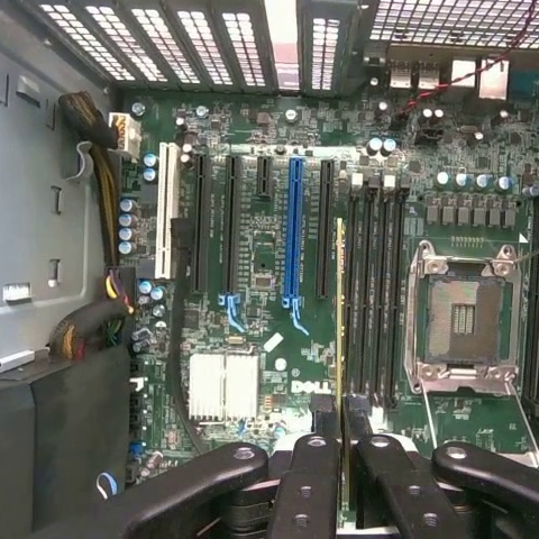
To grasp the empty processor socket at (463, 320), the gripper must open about 8 centimeters.
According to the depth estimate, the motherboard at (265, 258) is 29 centimeters from the camera.
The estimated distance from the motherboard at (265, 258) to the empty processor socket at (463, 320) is 14 centimeters.
